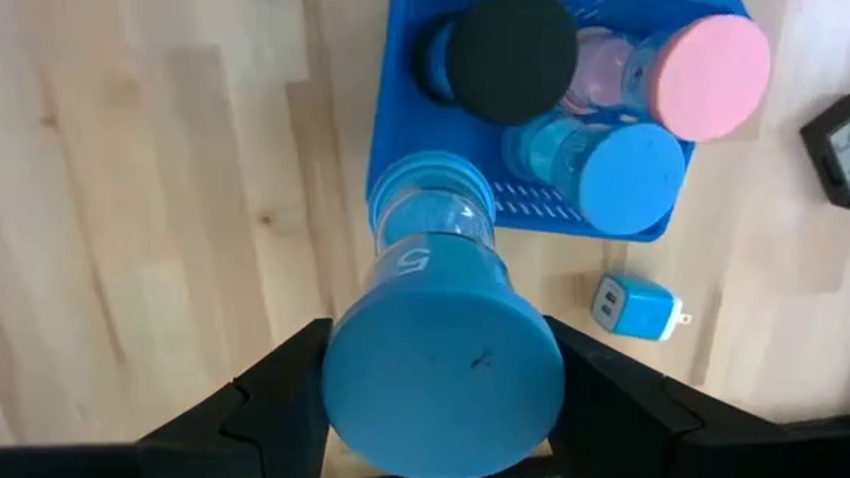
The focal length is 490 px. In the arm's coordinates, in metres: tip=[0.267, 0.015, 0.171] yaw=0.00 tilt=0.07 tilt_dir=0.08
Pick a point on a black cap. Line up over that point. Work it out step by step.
Black cap: pixel (515, 54)
Spot straight below the gripper: (442, 343)
Offset right in the image ≈ 0.036 m
Offset up in the image ≈ 0.063 m
Image right, in the arm's axes = (cos(yaw), sin(yaw)) = (cos(0.00), sin(0.00)) = (1.000, 0.000)
Image up, in the arm's axes = (-sin(yaw), cos(yaw)) = (0.000, 1.000)
Move = offset right × image right + offset up × image up = 0.036 × (1.000, 0.000) + 0.063 × (0.000, 1.000) = (0.036, 0.063) m
Target = tip + move = (0.267, 0.015) + (0.036, 0.063) = (0.303, 0.078) m
Length of the move = √(0.036² + 0.063²) = 0.073 m
Already lined up (within 0.02 m)? 0.073 ≥ 0.02, so no
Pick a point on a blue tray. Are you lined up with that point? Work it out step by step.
Blue tray: pixel (398, 84)
Spot straight below the gripper: (442, 343)
Offset right in the image ≈ -0.001 m
Offset up in the image ≈ 0.053 m
Image right, in the arm's axes = (cos(yaw), sin(yaw)) = (cos(0.00), sin(0.00)) = (1.000, 0.000)
Image up, in the arm's axes = (-sin(yaw), cos(yaw)) = (0.000, 1.000)
Move = offset right × image right + offset up × image up = -0.001 × (1.000, 0.000) + 0.053 × (0.000, 1.000) = (-0.001, 0.053) m
Target = tip + move = (0.267, 0.015) + (-0.001, 0.053) = (0.266, 0.068) m
Length of the move = √((-0.001)² + 0.053²) = 0.053 m
Lined up (within 0.02 m)? 0.053 ≥ 0.02, so no
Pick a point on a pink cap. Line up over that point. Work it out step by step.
Pink cap: pixel (712, 68)
Spot straight below the gripper: (442, 343)
Offset right in the image ≈ 0.111 m
Offset up in the image ≈ 0.060 m
Image right, in the arm's axes = (cos(yaw), sin(yaw)) = (cos(0.00), sin(0.00)) = (1.000, 0.000)
Image up, in the arm's axes = (-sin(yaw), cos(yaw)) = (0.000, 1.000)
Move = offset right × image right + offset up × image up = 0.111 × (1.000, 0.000) + 0.060 × (0.000, 1.000) = (0.111, 0.060) m
Target = tip + move = (0.267, 0.015) + (0.111, 0.060) = (0.378, 0.075) m
Length of the move = √(0.111² + 0.060²) = 0.126 m
Already lined up (within 0.02 m)? 0.126 ≥ 0.02, so no
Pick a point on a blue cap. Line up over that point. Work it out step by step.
Blue cap: pixel (632, 178)
Spot straight below the gripper: (442, 343)
Offset right in the image ≈ 0.087 m
Offset up in the image ≈ 0.020 m
Image right, in the arm's axes = (cos(yaw), sin(yaw)) = (cos(0.00), sin(0.00)) = (1.000, 0.000)
Image up, in the arm's axes = (-sin(yaw), cos(yaw)) = (0.000, 1.000)
Move = offset right × image right + offset up × image up = 0.087 × (1.000, 0.000) + 0.020 × (0.000, 1.000) = (0.087, 0.020) m
Target = tip + move = (0.267, 0.015) + (0.087, 0.020) = (0.354, 0.035) m
Length of the move = √(0.087² + 0.020²) = 0.089 m
Already lined up (within 0.02 m)? 0.089 ≥ 0.02, so no
